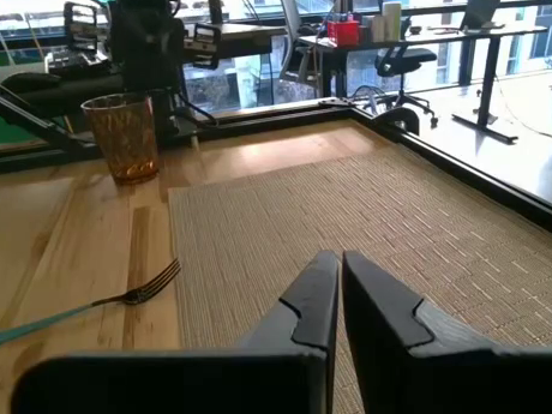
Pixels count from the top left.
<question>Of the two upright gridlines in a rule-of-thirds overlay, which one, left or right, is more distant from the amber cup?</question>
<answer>Right.</answer>
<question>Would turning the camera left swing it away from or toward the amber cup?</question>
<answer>Toward.</answer>
